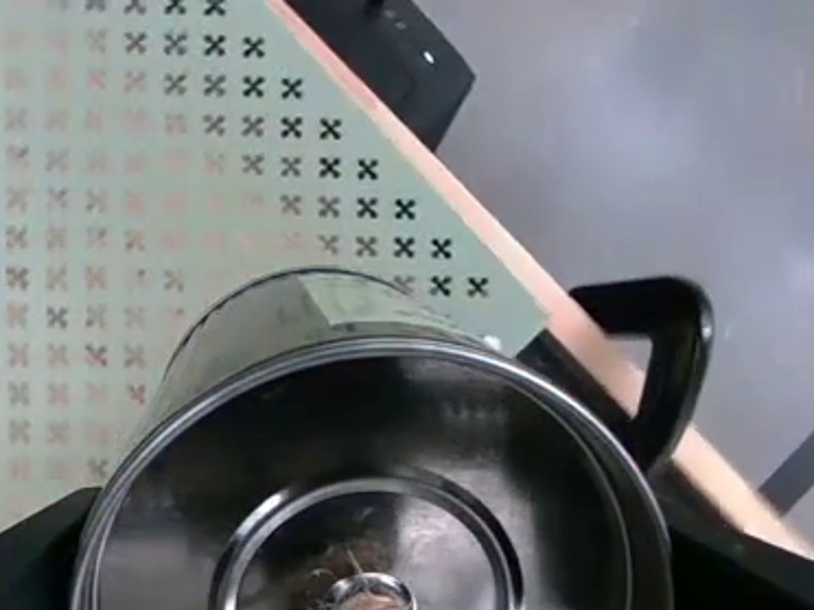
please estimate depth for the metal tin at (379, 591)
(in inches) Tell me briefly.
It's roughly 3.3 inches from the lens.
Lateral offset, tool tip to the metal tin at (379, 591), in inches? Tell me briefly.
0.1 inches left, more or less.
